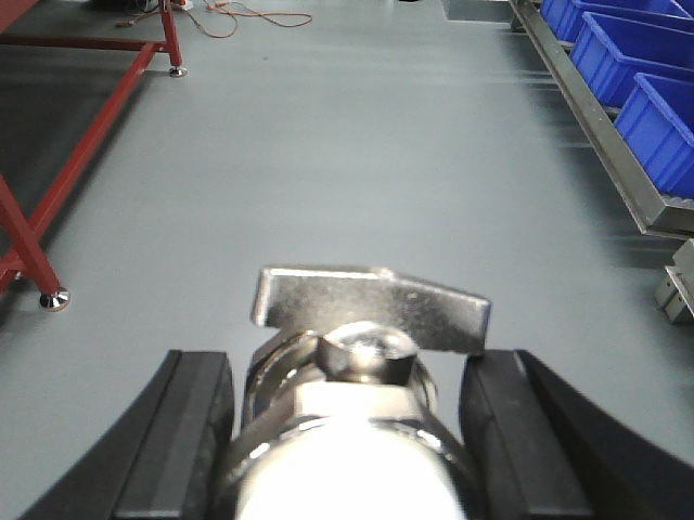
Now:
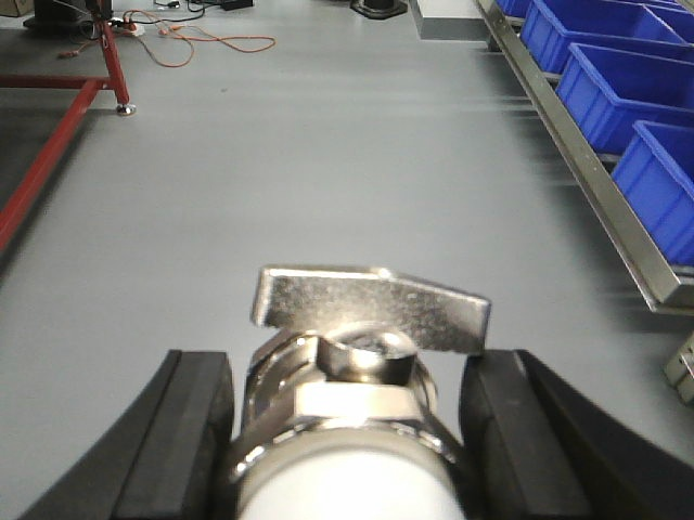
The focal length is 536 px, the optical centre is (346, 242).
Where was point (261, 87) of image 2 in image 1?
[299, 56]
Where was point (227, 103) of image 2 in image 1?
[268, 69]
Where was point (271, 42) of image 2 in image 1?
[308, 19]
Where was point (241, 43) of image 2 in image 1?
[280, 19]
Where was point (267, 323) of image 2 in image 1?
on the gripper
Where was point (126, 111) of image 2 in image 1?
[178, 73]
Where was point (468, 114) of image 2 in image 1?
[490, 84]
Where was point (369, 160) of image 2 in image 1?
[397, 121]
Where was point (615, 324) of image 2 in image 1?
[615, 261]
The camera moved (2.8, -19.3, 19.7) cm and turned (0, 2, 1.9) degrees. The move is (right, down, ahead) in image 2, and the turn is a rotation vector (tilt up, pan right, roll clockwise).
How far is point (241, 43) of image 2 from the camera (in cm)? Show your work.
In image 1: (280, 19)
Lens distortion: small
Corrected for the turn = (280, 19) rotated by (0, -2, -1.9) degrees = (254, 20)
Disparity in y = 20 − 43 = -23 px
Pixels from centre = 20 − 242 = -222 px
Depth = (focal length × move down − pixels from centre × move ahead) / disparity = (536 × (-19.3) − (-222) × 19.7) / (-23) = (-10344.8 − (-4373.4)) / (-23) = -5971.4 / (-23) = 259.6 cm
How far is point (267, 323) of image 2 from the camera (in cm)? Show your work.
In image 1: it moves with the camera, so can't triangulate
Depth by eye ≈ 10.8 cm
